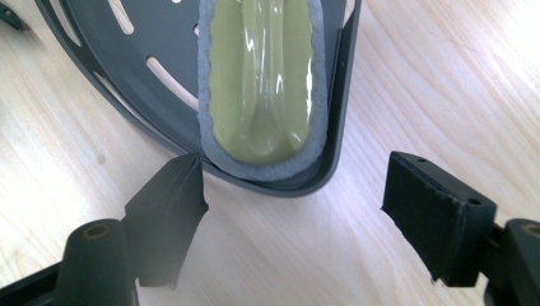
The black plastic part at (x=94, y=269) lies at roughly 6.5 centimetres from the camera.
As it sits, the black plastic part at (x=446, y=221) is 11.8 centimetres tall.
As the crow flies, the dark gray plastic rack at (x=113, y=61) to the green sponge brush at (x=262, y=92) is 11.9 centimetres.
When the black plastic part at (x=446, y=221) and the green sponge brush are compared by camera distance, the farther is the green sponge brush.
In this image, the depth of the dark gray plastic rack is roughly 19.1 centimetres.
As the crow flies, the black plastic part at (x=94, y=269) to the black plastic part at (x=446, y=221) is 9.9 centimetres.
